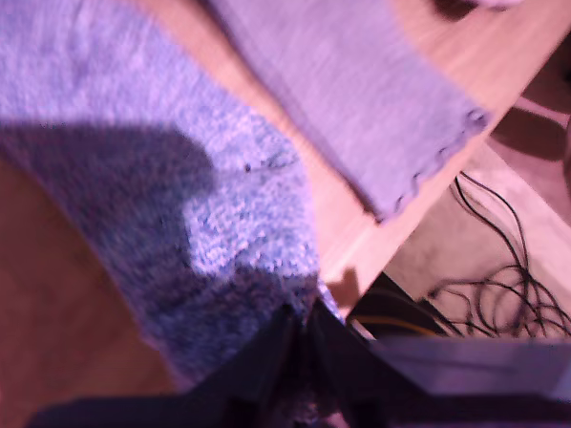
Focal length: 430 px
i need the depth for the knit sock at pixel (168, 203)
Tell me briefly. Seen from the camera, the knit sock at pixel (168, 203) lies at a depth of 7in.
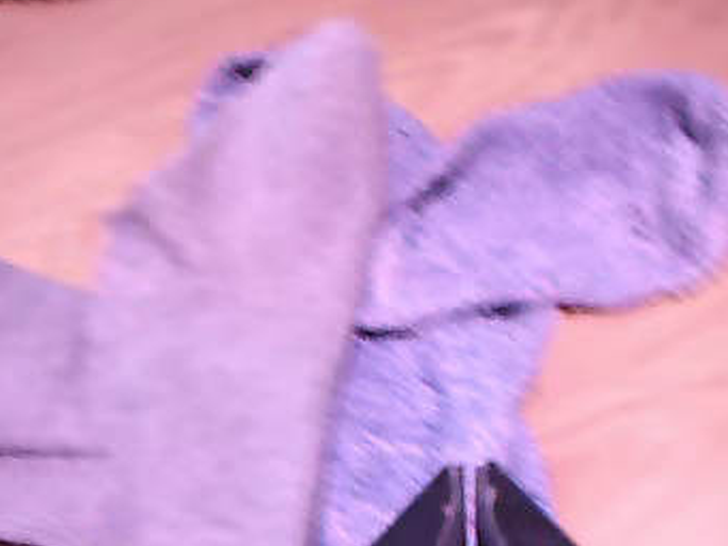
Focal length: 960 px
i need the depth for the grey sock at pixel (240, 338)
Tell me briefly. Seen from the camera, the grey sock at pixel (240, 338) lies at a depth of 12in.
